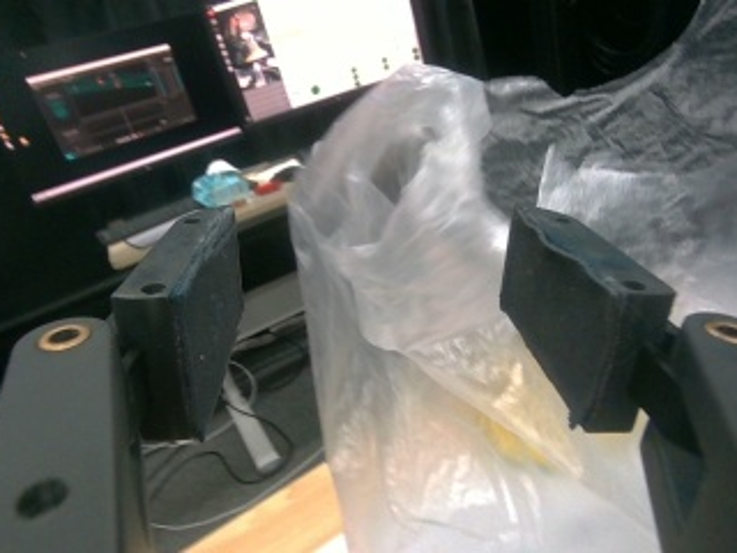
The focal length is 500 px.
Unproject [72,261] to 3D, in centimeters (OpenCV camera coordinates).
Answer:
(-100.4, -5.1, 164.8)

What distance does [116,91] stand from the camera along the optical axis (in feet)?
4.364

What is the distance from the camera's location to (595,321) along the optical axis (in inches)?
3.05

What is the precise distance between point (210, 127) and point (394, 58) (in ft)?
2.002

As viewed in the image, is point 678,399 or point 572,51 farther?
point 572,51

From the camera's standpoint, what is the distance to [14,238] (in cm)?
156.6

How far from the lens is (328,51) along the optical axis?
1.516 metres

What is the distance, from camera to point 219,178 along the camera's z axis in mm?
1265

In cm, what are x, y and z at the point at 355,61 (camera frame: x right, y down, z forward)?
(-4.1, -66.6, 154.4)

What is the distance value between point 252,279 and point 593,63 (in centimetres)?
120.1

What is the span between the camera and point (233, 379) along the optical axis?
1.656 metres

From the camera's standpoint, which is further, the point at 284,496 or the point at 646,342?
the point at 284,496

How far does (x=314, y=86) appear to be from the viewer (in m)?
1.539

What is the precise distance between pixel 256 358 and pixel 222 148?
844 millimetres

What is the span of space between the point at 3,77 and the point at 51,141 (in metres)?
0.177

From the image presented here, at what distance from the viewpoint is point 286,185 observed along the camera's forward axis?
1294 millimetres

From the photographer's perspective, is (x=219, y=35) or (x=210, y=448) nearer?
(x=219, y=35)
